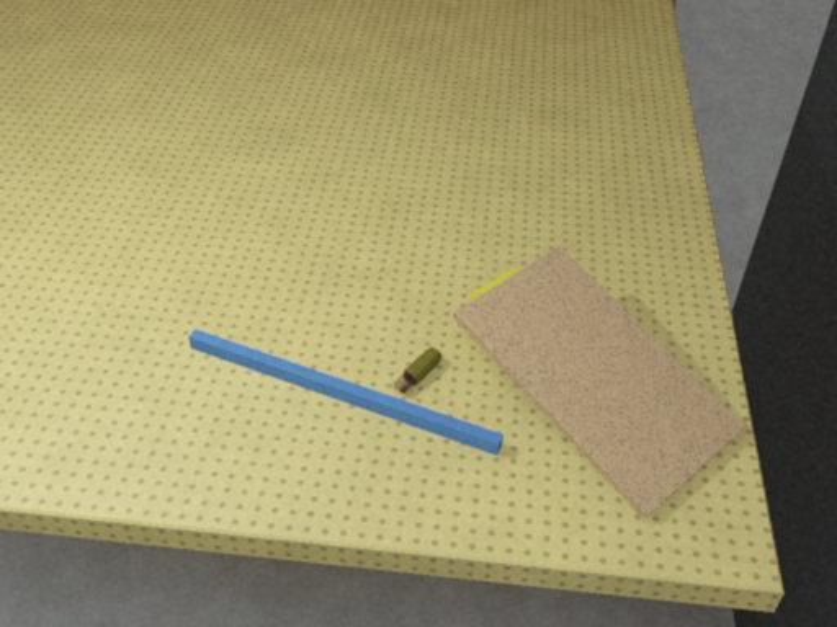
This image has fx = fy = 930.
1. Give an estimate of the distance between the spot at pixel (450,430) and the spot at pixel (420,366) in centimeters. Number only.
7.0
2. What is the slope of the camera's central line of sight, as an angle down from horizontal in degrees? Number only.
43
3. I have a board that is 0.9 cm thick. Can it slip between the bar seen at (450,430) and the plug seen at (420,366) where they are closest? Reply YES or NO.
YES
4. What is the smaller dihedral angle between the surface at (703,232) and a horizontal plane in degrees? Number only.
0
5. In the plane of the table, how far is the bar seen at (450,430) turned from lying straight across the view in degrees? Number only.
24
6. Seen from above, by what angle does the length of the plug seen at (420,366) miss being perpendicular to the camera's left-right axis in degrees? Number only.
37
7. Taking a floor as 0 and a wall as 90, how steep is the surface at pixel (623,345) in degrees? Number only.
16
